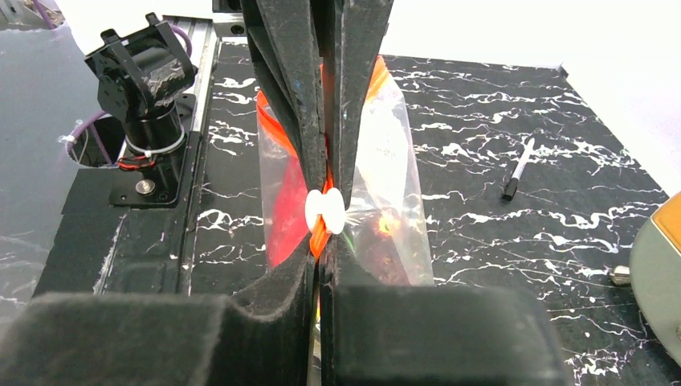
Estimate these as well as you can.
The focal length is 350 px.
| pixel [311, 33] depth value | 11.0 centimetres |
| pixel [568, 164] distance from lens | 55.1 centimetres |
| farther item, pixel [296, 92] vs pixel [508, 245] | pixel [508, 245] |
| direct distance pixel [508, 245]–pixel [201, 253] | 35.8 centimetres |
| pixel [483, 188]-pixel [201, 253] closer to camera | pixel [201, 253] |
